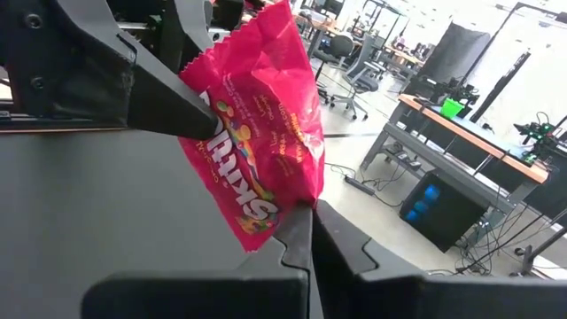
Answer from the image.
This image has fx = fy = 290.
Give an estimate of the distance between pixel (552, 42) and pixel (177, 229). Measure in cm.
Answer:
363.2
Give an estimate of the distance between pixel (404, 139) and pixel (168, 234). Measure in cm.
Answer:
256.7
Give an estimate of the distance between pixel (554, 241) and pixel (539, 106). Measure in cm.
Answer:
128.8
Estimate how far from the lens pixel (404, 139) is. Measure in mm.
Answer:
2642
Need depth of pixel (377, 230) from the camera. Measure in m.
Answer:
2.171
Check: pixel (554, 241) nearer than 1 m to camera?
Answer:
No.
